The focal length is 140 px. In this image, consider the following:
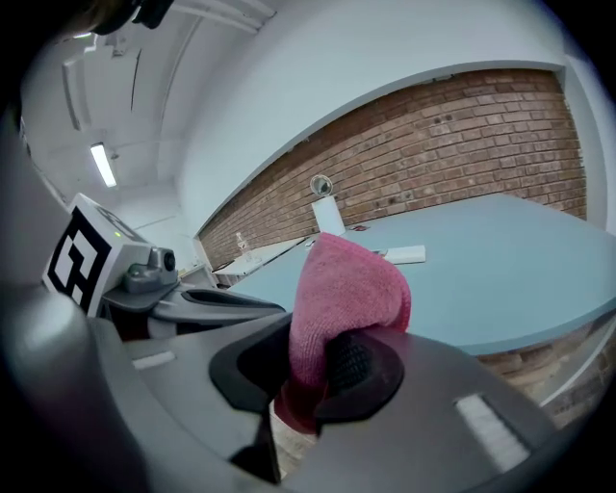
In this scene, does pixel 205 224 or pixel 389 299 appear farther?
pixel 205 224

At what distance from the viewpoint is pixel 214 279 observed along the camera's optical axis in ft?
10.285

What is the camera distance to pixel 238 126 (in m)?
1.006

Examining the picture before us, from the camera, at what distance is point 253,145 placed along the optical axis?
99.0 centimetres

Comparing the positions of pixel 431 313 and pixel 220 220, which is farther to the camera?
pixel 220 220

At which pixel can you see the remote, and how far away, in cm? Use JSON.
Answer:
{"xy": [405, 254], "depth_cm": 29.2}

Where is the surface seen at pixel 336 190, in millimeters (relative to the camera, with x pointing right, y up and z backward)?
(172, 350, -915)

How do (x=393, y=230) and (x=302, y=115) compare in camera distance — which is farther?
(x=302, y=115)

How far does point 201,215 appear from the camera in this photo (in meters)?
2.079

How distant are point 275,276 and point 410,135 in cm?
94.5

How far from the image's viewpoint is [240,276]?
2.674 feet

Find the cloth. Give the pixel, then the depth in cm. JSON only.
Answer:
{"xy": [345, 307], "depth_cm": 8.0}

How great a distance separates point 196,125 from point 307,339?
2.674 meters

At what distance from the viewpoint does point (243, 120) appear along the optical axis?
954 millimetres

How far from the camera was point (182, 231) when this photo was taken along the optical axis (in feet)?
9.462

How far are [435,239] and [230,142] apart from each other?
5.449 ft

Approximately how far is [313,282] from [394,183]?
849 mm

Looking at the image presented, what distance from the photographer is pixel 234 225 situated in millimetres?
1815

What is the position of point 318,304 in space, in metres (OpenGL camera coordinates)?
(0.005, -0.037, -0.083)
